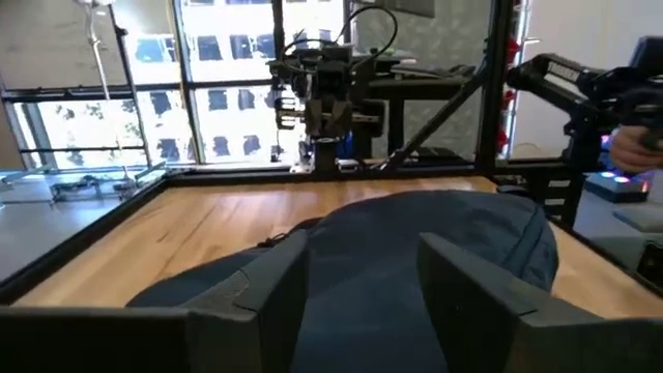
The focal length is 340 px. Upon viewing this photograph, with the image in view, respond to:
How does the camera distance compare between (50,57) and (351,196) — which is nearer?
(351,196)

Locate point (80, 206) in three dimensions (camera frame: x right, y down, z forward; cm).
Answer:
(-238.7, 15.5, 311.6)

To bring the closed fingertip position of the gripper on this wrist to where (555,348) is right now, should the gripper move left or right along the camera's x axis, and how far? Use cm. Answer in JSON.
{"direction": "right", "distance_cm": 2.4}

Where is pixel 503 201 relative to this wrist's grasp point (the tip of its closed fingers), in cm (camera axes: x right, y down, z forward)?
(17.9, -0.6, 26.3)

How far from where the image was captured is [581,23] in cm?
277.6

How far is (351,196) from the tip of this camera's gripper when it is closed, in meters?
0.583

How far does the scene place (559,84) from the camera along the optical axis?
880 millimetres

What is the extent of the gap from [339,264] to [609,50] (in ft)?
11.917

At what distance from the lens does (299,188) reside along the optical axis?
2.462 feet

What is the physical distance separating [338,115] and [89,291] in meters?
0.431

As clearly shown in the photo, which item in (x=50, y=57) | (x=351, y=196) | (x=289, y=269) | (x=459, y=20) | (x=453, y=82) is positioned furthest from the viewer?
(x=50, y=57)

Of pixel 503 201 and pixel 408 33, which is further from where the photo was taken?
pixel 408 33

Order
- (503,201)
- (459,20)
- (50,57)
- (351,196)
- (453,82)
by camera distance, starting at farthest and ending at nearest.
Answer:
(50,57) → (459,20) → (453,82) → (351,196) → (503,201)

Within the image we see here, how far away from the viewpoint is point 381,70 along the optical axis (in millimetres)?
1262

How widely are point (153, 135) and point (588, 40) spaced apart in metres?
4.120

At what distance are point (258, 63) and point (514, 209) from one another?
321.7 centimetres

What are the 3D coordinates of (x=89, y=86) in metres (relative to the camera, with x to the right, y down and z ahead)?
(-2.351, -0.994, 3.184)

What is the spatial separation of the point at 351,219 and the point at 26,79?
4177 mm

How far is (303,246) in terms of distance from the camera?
91 mm

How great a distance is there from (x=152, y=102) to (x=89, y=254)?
3272 mm

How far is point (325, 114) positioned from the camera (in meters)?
0.567

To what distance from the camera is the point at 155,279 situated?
45.0 centimetres

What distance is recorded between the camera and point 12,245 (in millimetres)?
2417

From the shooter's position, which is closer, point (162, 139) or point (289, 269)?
point (289, 269)

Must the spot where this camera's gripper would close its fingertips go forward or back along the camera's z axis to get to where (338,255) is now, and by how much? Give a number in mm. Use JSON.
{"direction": "forward", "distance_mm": 251}

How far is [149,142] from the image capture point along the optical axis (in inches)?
135.64

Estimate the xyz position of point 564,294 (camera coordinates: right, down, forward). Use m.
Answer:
(0.266, 0.121, 0.386)
